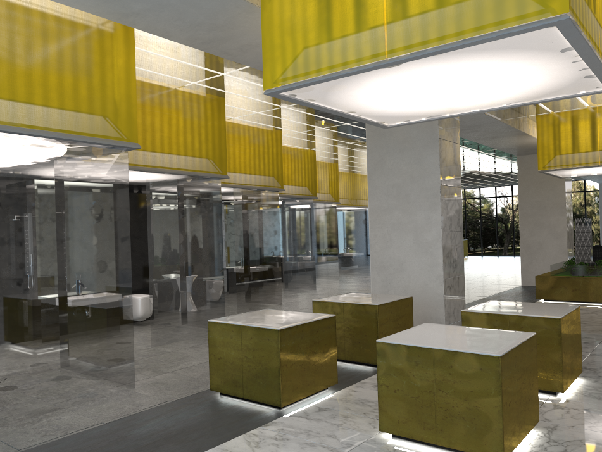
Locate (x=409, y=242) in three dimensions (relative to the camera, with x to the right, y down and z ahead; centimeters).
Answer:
(232, 36, 1282)

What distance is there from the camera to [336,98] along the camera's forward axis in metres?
7.29

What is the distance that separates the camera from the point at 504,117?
16975 millimetres

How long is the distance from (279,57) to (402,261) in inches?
289

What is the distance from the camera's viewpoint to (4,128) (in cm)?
636

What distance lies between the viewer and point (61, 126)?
714cm

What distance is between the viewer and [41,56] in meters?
6.92

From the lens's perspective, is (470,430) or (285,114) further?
(285,114)

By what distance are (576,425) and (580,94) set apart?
4.21 metres

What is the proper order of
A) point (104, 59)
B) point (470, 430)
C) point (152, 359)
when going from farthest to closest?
point (152, 359)
point (104, 59)
point (470, 430)

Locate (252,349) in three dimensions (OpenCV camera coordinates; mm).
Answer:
(-684, 1727, 7560)

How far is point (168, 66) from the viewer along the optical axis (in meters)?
10.7

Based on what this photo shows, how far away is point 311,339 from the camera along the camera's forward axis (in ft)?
26.3

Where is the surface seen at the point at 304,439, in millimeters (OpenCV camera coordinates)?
(17, 2503, 6482)

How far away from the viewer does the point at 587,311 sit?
17276mm

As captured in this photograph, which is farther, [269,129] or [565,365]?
[269,129]

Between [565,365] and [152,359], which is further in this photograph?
[152,359]

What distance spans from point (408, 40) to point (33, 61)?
4746 millimetres

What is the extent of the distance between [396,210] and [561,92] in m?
5.35

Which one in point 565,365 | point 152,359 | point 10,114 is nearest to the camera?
point 10,114

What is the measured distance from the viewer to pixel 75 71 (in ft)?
24.2

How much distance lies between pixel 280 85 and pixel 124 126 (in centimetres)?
293

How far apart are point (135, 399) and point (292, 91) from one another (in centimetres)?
492
